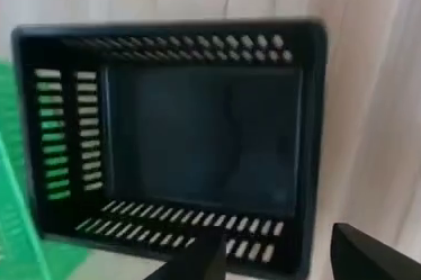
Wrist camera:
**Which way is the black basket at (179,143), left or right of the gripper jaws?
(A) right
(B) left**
(B) left

